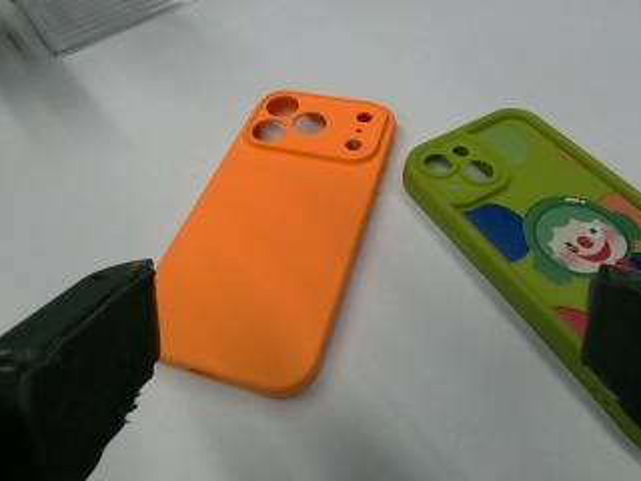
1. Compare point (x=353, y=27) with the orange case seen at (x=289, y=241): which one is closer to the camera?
the orange case seen at (x=289, y=241)
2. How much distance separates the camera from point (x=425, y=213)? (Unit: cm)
about 19.6 cm
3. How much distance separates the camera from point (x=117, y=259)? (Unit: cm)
about 19.6 cm
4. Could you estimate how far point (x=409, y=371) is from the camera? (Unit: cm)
about 15.5 cm
